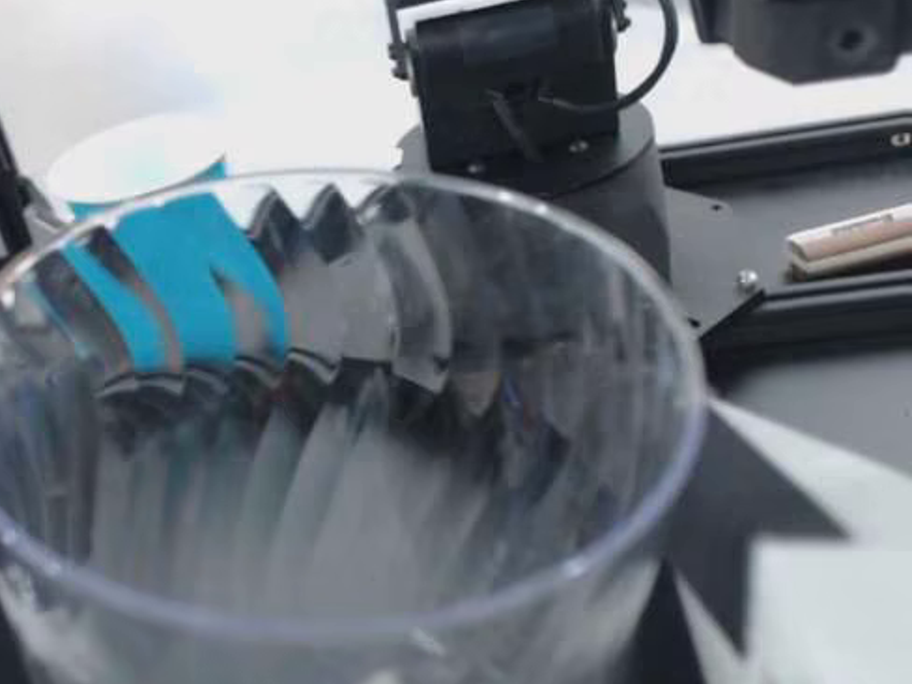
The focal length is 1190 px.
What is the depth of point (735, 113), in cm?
73.6
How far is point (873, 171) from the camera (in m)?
0.672
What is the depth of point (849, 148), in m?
0.683
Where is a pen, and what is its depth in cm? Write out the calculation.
Position in the image: (849, 238)
Endpoints: (846, 221), (859, 268)
Apparent span = √((859 − 846)² + (268 − 221)²) = 49 px
Physical span ≈ 2.4 cm
Depth = focal length × physical span ÷ apparent span = 1190 × 2.4 ÷ 49 = 58.3 cm
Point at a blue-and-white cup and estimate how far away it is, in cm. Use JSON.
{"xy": [139, 163], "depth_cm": 62.8}
